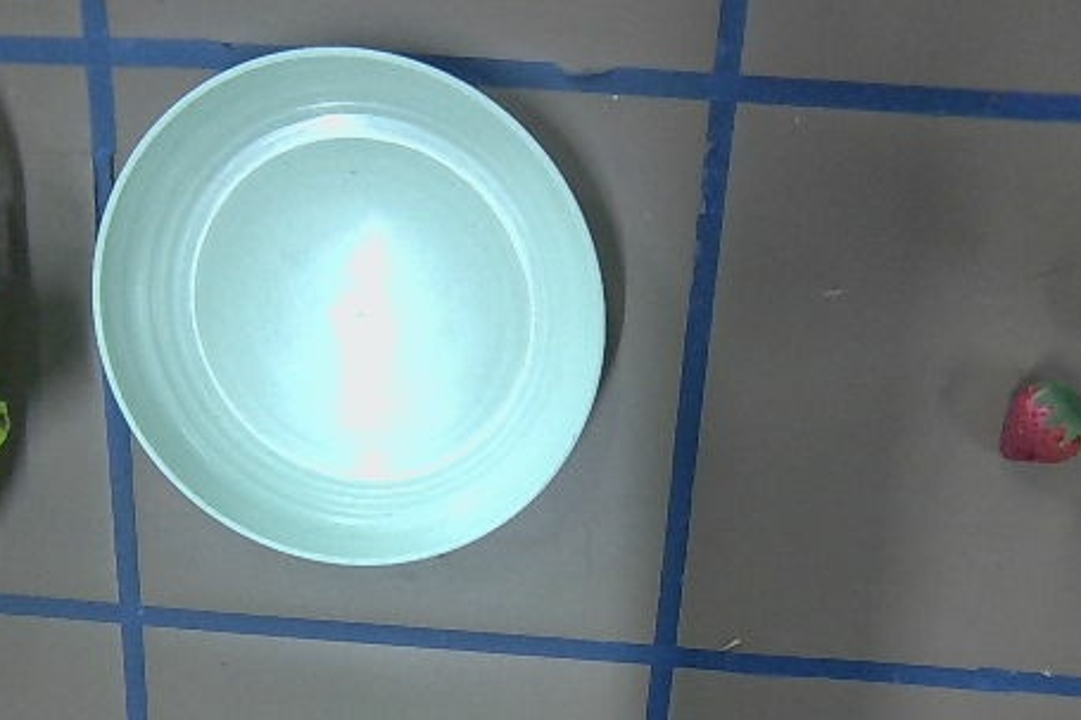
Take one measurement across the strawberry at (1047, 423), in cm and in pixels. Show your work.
True span ≈ 3.0 cm
Edge pixels: (1047, 383), (1047, 462)
Span in the image = 462 - 383 = 79 px
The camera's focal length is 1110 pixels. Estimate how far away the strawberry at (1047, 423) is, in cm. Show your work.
Distance = focal length × true span / span in the image = 1110 × 3.0 / 79 = 42.2 cm
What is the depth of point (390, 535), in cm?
45.1
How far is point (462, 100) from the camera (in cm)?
39.4
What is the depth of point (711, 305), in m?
0.436
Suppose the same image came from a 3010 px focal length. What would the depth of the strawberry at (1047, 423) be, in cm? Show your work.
Distance = focal length × true span / span in the image = 3010 × 3.0 / 79 = 114.3 cm
